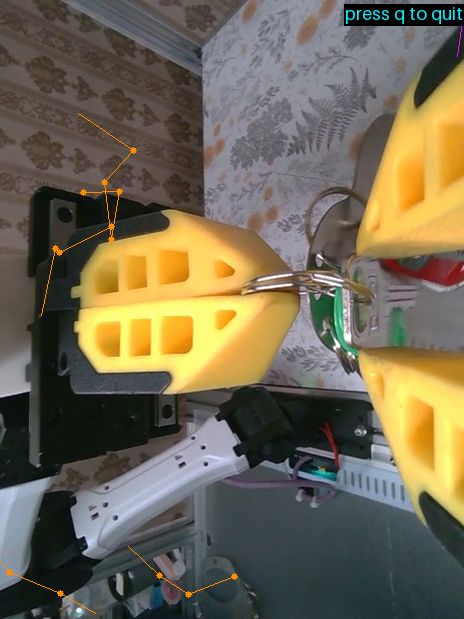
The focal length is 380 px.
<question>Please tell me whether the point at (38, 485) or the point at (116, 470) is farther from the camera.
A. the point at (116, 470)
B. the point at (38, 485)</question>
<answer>A</answer>
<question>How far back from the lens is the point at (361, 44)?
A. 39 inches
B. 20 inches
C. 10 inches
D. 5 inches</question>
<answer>B</answer>
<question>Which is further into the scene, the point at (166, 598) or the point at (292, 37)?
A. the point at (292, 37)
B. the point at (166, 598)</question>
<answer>B</answer>
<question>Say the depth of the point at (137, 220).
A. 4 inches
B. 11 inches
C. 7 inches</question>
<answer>A</answer>
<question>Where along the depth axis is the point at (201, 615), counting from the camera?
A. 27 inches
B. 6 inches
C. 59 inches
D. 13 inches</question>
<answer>A</answer>
